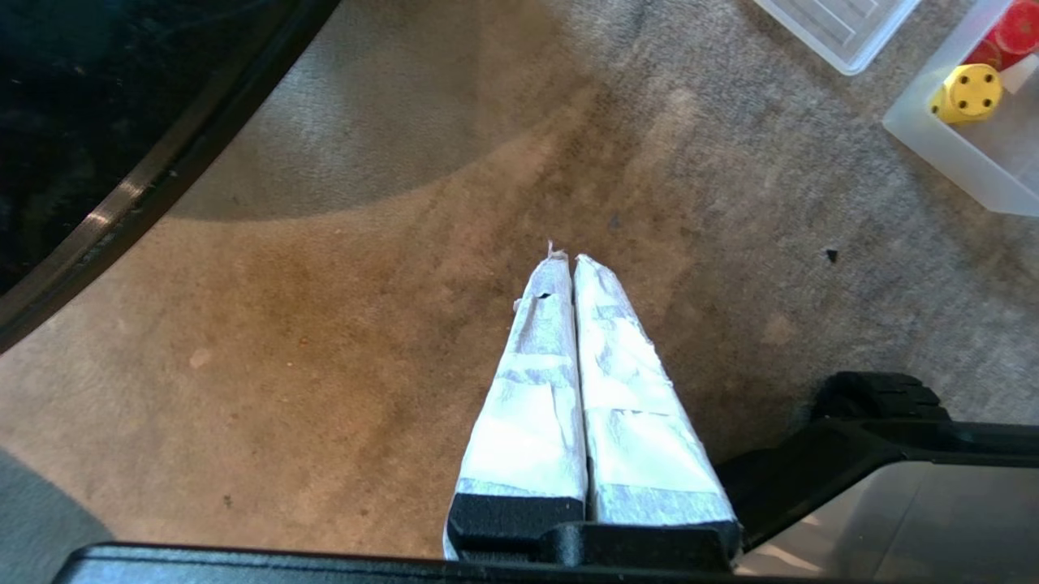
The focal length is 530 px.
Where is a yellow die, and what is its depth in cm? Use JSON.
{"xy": [967, 91], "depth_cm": 48.8}
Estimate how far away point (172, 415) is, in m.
0.61
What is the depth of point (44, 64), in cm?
12.4
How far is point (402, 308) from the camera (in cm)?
58.7
